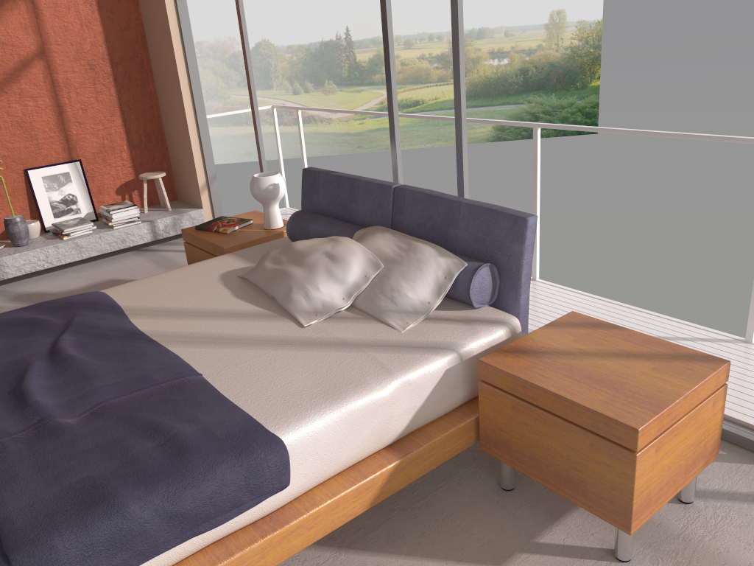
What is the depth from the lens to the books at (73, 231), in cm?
555.5
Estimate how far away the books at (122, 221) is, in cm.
575.0
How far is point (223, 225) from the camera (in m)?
4.256
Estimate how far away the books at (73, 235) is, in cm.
556.7
